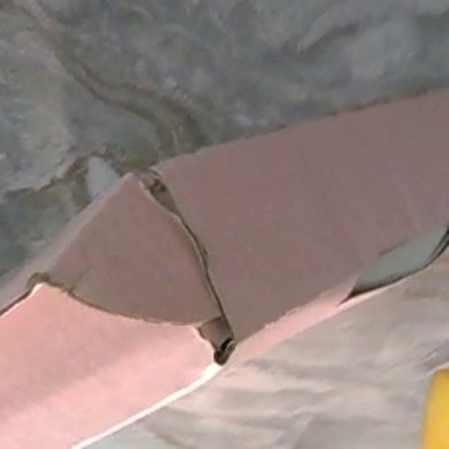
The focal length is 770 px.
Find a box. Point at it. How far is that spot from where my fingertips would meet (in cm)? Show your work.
Where the fingertips would meet: pixel (130, 414), depth ≈ 9.3 cm
Box: pixel (218, 251), depth ≈ 12.2 cm
Ahead = object depth - fingertip depth = 12.2 - 9.3 = 2.9 cm
Right of the fingertips ≈ 1.4 cm
Down from the fingertips ≈ -1.5 cm
Total distance = sqrt(ahead^2 + right^2 + down^2) = sqrt(2.9^2 + 1.4^2 + (-1.5)^2) = 3.6 cm
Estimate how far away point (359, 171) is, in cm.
15.7
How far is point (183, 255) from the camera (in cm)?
11.9
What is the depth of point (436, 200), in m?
0.171
